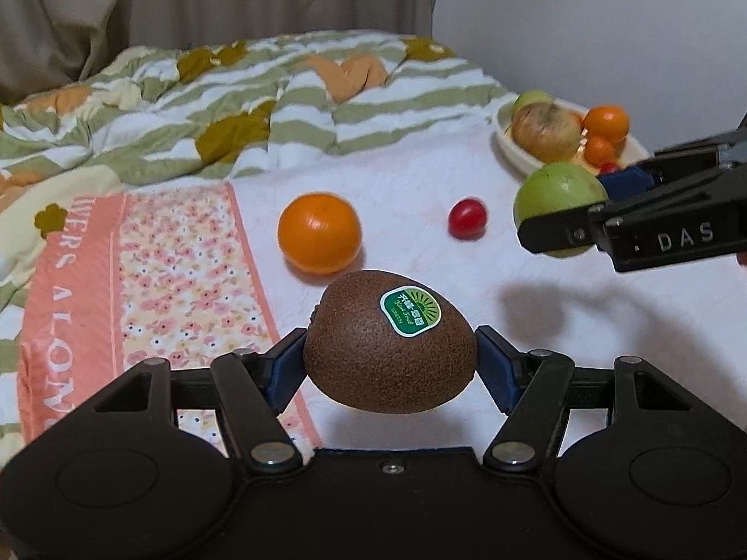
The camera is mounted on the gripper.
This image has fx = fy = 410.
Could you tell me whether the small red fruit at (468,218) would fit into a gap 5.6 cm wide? Yes
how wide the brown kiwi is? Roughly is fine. 6 cm
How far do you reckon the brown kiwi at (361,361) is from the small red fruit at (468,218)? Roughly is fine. 21 cm
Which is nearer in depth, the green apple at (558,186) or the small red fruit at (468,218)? The green apple
